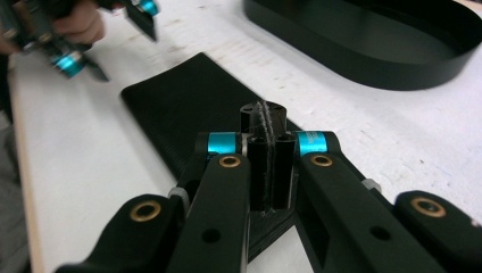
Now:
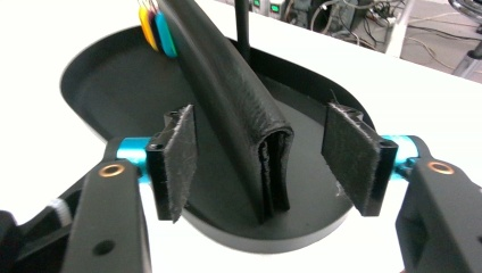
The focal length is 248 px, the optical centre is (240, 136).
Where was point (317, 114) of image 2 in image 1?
[431, 30]
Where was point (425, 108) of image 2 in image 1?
out of view
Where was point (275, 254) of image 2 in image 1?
[395, 92]
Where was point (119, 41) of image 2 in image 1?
out of view
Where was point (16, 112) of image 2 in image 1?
[203, 13]
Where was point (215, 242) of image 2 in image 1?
[352, 82]
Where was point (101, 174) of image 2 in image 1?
on the gripper
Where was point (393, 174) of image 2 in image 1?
on the gripper
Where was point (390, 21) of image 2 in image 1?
out of view
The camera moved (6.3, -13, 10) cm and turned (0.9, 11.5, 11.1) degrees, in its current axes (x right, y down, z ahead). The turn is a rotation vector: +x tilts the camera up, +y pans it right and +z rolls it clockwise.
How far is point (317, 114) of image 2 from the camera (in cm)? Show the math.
In image 1: (431, 30)
Lens distortion: small
Without the rotation = (431, 30) rotated by (-0.9, -11.5, -11.1) degrees = (341, 20)
Parallax in y = 20 - 114 = -94 px
Pixels from centre = 20 - 136 = -116 px
Depth = (focal length * move down - pixels from centre * move ahead) / parallax = (248 * (-13) - (-116) * 10) / (-94) = (-3224 - (-1160)) / (-94) = -2064 / (-94) = 22.0 cm
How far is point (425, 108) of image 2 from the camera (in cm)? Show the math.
In image 1: out of view, so can't triangulate
Estimated depth ~ 22.2 cm
